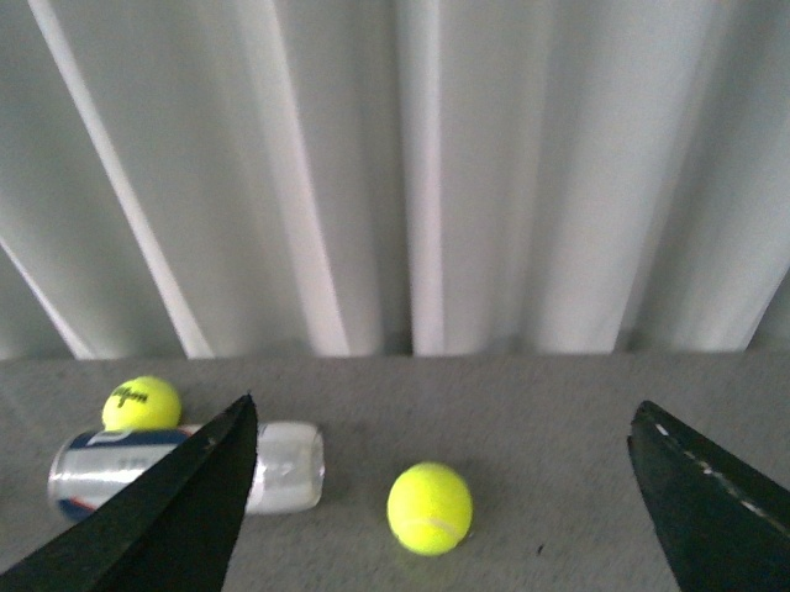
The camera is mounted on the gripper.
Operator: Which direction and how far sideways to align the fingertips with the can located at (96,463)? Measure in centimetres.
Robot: 24.3 centimetres to the left, roughly.
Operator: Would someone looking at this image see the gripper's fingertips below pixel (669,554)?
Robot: No.
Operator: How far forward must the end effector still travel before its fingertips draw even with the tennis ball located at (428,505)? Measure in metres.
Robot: 0.172 metres along the approach axis.
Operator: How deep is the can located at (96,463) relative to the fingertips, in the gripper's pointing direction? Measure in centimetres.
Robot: 19.0 centimetres.
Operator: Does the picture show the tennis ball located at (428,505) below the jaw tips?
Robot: Yes.
